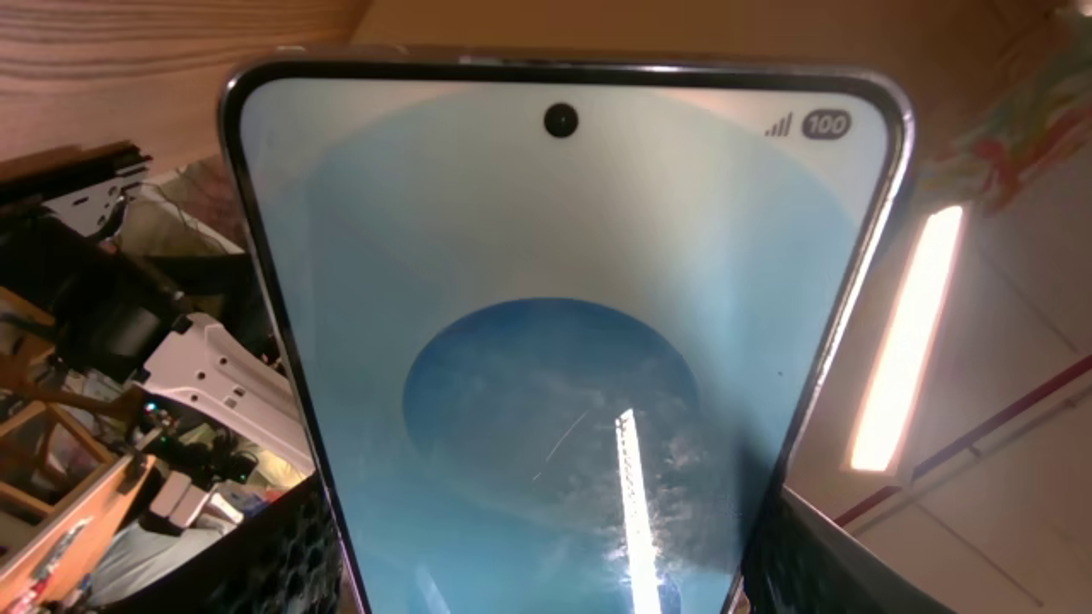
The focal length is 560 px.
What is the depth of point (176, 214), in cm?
211.5
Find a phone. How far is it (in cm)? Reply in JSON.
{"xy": [563, 239], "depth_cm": 6.2}
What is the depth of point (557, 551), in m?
0.089
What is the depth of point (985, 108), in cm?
74.2
